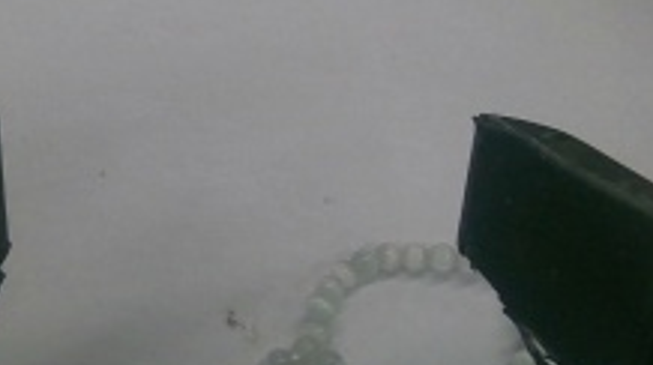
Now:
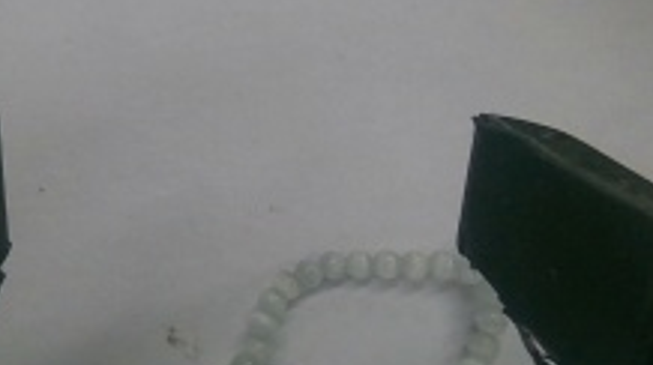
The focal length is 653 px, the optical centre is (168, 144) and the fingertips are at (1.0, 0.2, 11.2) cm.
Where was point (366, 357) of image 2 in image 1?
[423, 346]
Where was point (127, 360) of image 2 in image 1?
[180, 341]
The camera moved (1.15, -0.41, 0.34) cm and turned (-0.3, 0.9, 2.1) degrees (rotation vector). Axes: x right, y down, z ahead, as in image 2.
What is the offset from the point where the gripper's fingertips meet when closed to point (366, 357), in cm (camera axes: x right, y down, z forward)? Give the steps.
In image 1: (423, 346)
Lens distortion: small
Corrected for the turn = (423, 346) rotated by (0.3, -0.9, -2.1) degrees = (418, 332)
Parallax in x = 418 - 366 = 52 px
Pixels from centre = 418 - 168 = 250 px
Depth = (focal length * move right - pixels from centre * move ahead) / parallax = (653 * 1.15 - 250 * 0.34) / 52 = (750.95 - 85) / 52 = 665.95 / 52 = 12.8 cm
Right of the camera = (x - centre x) * depth / focal length = (366 - 168) * 12.8 / 653 = 3.9 cm
Down from the camera = (y - centre y) * depth / focal length = (357 - 144) * 12.8 / 653 = 4.2 cm
From the fingertips = (right, down, depth) - fingertips = (3.9, 4.2, 12.8) - (1.0, 0.2, 11.2) = (2.9, 4.0, 1.6) cm
Would the fingertips close on that exact spot? no
